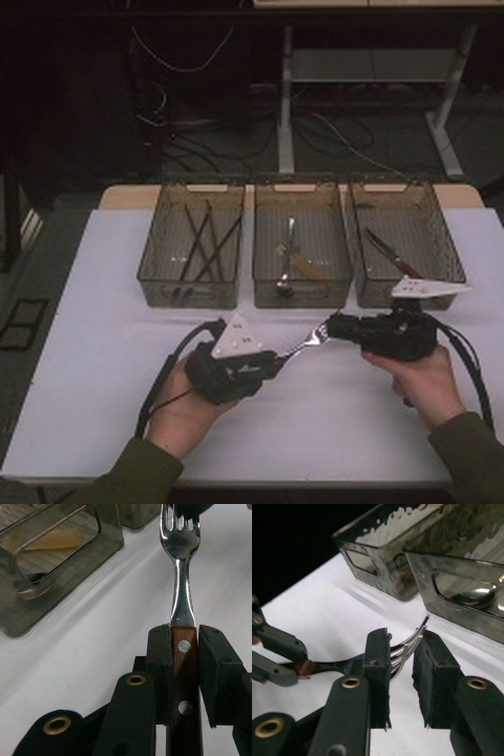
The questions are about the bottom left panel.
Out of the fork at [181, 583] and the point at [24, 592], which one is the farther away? the point at [24, 592]
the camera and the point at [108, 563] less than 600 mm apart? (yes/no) yes
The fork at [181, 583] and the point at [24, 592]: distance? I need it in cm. approx. 12.9 cm
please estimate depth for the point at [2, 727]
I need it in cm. approx. 16.6 cm
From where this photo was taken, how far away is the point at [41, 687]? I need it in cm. approx. 17.8 cm
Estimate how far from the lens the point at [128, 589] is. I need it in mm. approx. 220 mm
